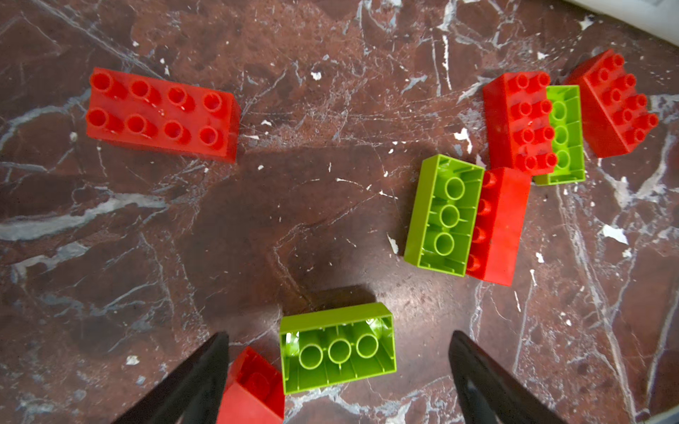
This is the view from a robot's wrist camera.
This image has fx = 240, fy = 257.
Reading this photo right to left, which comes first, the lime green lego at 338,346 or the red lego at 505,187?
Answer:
the red lego
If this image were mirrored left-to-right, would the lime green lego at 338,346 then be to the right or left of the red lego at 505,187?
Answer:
right
